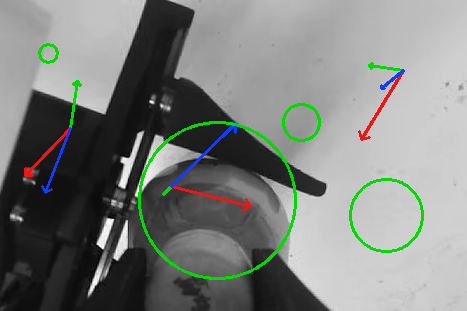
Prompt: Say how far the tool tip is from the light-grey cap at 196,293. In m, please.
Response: 0.017 m.

